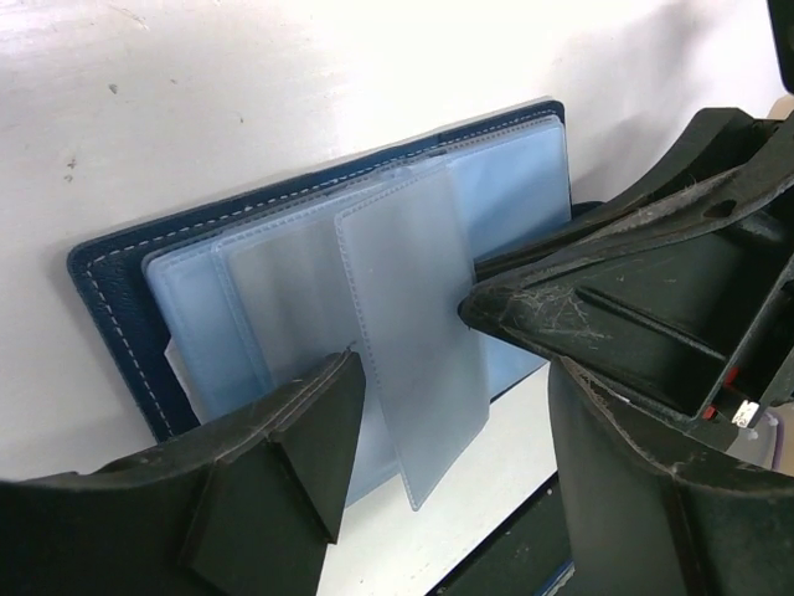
[INFO] sideways move to the dark navy bifold card holder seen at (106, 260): left by 7 cm
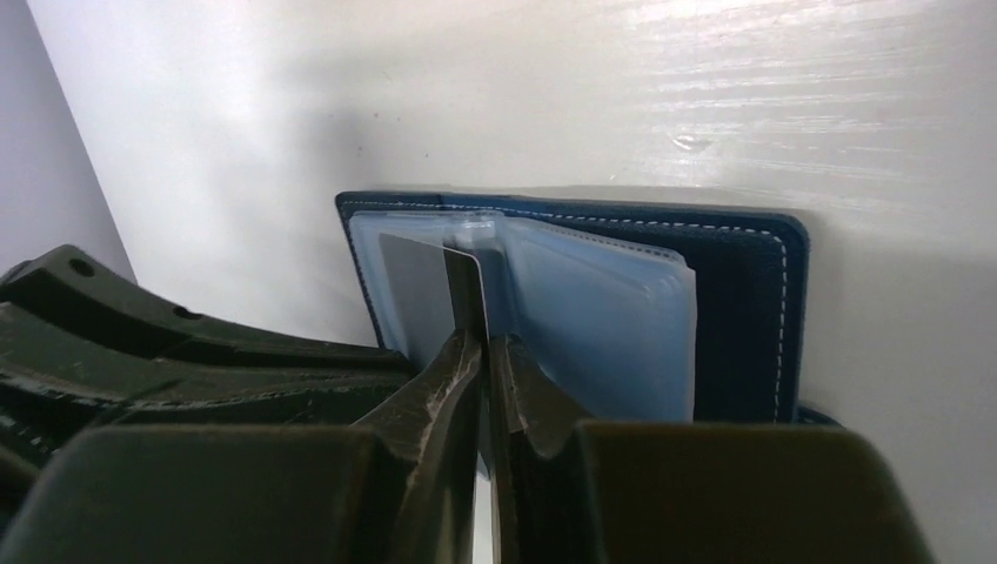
[INFO] sideways move to the card holder seen at (742, 247): right by 5 cm
